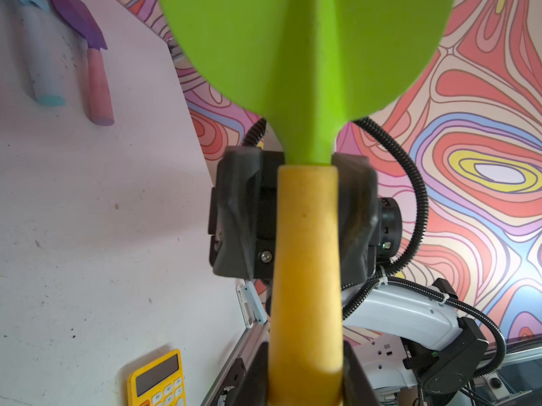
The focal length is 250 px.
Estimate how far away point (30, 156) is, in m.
0.26
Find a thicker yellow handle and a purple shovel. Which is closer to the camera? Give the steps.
Thicker yellow handle: pixel (306, 357), depth ≈ 6.7 cm
Purple shovel: pixel (99, 92), depth ≈ 34.8 cm
Compare the depths: 6.7 < 34.8
Answer: thicker yellow handle
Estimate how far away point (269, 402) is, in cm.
7.0
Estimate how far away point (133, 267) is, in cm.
34.5
